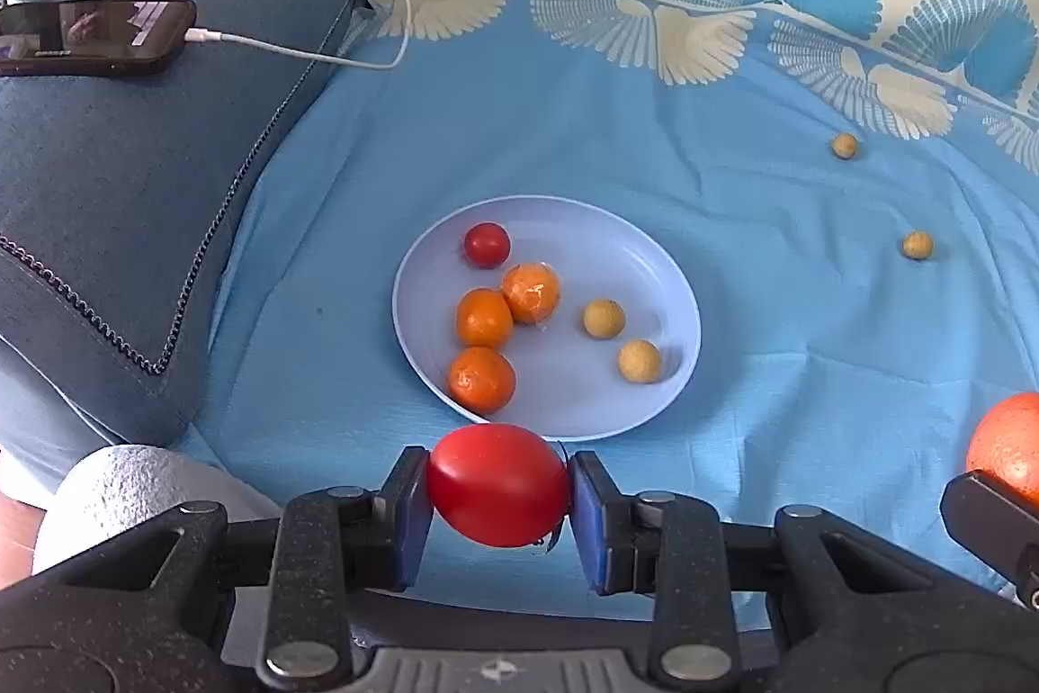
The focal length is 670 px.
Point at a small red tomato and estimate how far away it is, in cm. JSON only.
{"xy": [495, 479], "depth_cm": 13.1}
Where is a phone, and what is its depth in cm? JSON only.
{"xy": [85, 36], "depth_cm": 33.3}
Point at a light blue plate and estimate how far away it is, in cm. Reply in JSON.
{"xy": [569, 393], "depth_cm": 40.4}
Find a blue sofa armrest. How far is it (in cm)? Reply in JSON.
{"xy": [50, 247], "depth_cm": 27.3}
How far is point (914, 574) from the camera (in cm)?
6.8
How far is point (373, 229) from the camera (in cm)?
47.9
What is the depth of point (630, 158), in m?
0.560
